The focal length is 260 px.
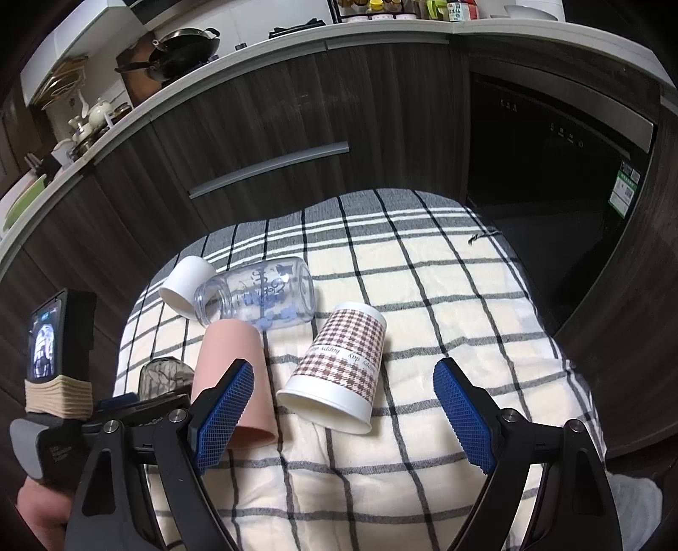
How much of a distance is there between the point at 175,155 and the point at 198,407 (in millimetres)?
933

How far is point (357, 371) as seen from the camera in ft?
0.57

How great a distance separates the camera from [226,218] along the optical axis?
0.90m

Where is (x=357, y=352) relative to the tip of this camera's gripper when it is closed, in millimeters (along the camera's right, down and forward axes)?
(10, 7, 54)

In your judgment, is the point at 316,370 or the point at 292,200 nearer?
the point at 316,370

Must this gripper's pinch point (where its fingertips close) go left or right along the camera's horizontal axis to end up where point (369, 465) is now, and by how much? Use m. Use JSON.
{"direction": "right", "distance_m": 0.020}

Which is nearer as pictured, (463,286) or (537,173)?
(463,286)

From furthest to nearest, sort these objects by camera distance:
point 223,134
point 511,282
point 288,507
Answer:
point 223,134
point 511,282
point 288,507

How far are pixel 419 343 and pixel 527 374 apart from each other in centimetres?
11.3

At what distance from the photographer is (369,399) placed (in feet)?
0.56

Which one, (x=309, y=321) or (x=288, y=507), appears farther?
(x=309, y=321)

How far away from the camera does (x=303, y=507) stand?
0.513 ft

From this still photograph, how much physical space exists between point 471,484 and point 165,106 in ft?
3.46

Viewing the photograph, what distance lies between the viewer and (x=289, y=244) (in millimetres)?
365

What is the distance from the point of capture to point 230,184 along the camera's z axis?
79.6 centimetres

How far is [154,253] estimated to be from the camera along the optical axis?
96.8 centimetres

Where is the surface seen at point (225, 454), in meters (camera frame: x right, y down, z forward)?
(-0.112, 0.155, 0.196)

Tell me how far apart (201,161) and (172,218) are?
29.2cm

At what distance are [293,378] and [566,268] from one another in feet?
1.95

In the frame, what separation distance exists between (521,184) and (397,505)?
0.70 meters

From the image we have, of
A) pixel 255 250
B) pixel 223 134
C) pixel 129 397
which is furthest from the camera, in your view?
pixel 223 134

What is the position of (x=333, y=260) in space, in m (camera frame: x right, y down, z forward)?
(-0.012, -0.038, 0.327)

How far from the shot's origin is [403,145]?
2.439 ft

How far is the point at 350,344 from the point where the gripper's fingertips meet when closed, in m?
0.06

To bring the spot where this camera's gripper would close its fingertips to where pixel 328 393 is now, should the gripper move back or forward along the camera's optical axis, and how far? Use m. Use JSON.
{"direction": "forward", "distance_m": 0.026}

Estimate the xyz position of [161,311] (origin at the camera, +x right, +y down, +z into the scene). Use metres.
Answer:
(-0.282, 0.032, 0.335)

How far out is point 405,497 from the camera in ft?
0.50
